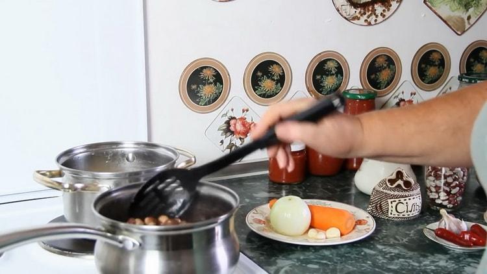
What distance separates the black slotted spatula from the camera?
=> ~1.36 m
What distance separates the glass jar with red sauce seen at column 356, row 108 from the camera?
=> ~1.86 m
What distance separates pixel column 65, row 137 from the camera?
=> ~1.64 m
What distance separates the large cooking pot seen at column 105, row 171 from the camera?
=> ~1.56 m
What distance separates the carrot seen at column 328, row 218 from the camera?
=> ~1.55 m
What distance separates the plate with floral pattern seen at column 354, row 236 from the camera?
=> ~1.53 m
the depth at pixel column 164, row 152?
=> ~1.56 m
What depth does the camera see pixel column 17, row 73 at?
=> ~1.58 m
